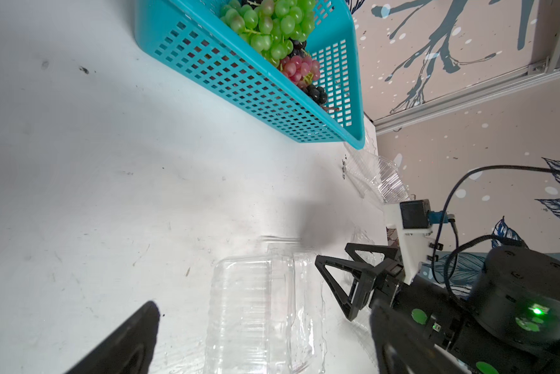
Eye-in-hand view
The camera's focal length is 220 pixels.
Query: From the wrist camera, does the teal basket @ (182, 34) show up left or right of the gripper?
Result: left
Query: Do the fingers need to come up or go down in the wrist cam's view to aim at the teal basket @ (182, 34)?
Result: up
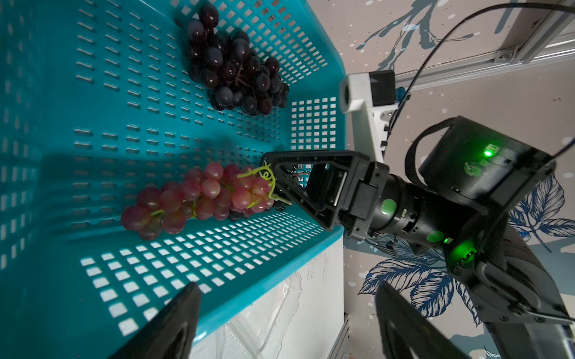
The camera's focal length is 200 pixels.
Query: From the wrist camera, does the basket @ (108, 124) show up left or right of the gripper?
Result: left
Query: Do the fingers need to come up or go down in the wrist cam's view to aim at the basket @ (108, 124)?
Result: up
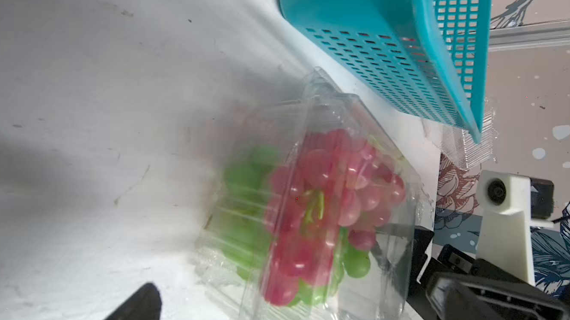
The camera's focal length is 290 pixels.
Query: From the wrist camera, does the teal basket @ (397, 16) show up left or right of the gripper?
Result: right
Query: Do the fingers need to come up or go down in the wrist cam's view to aim at the teal basket @ (397, 16)?
Result: up
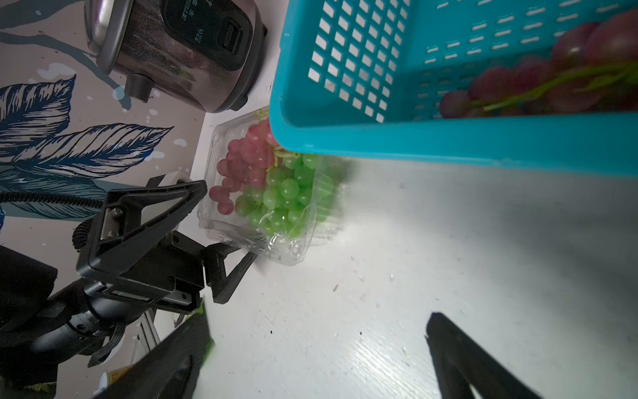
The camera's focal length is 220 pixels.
Query: From the wrist camera, does the teal basket @ (373, 59) show up left or right of the gripper?
Result: right
Query: Do the fingers need to come up or go down in the wrist cam's view to aim at the teal basket @ (373, 59)?
Result: up
